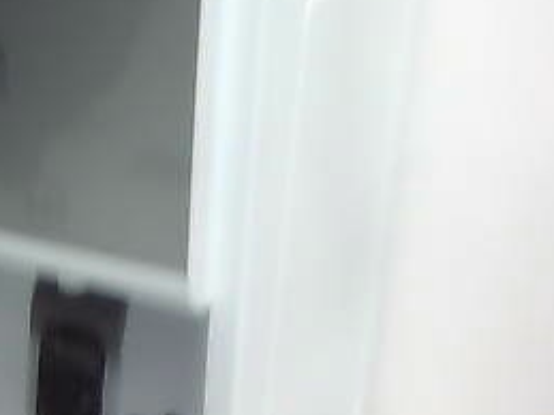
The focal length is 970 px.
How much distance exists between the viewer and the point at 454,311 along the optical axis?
641 mm

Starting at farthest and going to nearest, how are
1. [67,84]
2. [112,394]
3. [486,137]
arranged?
[486,137]
[112,394]
[67,84]

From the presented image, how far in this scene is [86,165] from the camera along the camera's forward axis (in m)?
0.36

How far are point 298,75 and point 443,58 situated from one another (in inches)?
8.98

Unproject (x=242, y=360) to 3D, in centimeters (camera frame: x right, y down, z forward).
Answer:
(-1.4, 6.0, 38.6)

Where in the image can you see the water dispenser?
(16, 148)

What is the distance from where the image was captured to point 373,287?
2.007 ft

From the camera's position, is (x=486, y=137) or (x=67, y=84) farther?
(x=486, y=137)

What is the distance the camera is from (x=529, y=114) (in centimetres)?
58.9

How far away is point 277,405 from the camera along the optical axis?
1.455 ft

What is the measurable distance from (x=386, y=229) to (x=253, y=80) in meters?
0.29

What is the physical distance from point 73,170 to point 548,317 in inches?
14.48

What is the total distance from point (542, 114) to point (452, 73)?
2.16 inches

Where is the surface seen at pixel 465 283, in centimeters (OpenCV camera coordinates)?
(11.6, 4.7, 63.4)

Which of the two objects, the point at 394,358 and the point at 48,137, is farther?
the point at 394,358

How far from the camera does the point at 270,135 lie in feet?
1.20

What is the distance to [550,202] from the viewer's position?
60.4 centimetres

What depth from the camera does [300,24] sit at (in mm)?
374
